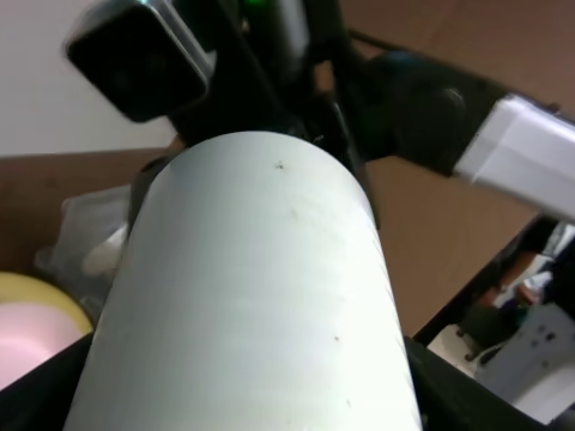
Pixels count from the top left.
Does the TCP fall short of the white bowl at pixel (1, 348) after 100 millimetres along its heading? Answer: Yes.
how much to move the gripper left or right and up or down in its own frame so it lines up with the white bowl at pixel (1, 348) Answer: Left by 255 millimetres, down by 224 millimetres.
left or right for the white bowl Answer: Left.
